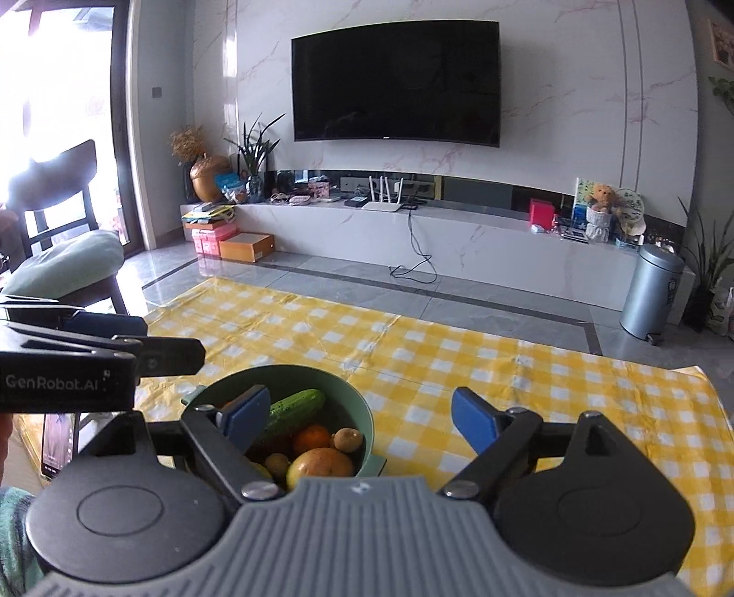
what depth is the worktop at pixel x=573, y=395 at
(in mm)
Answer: ~428 mm
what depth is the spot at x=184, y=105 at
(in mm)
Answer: ~2227 mm
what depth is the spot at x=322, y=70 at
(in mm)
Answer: ~1646 mm
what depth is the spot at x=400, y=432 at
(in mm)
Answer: ~396 mm
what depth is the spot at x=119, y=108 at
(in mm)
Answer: ~1840 mm
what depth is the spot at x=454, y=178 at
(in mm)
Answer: ~1803 mm
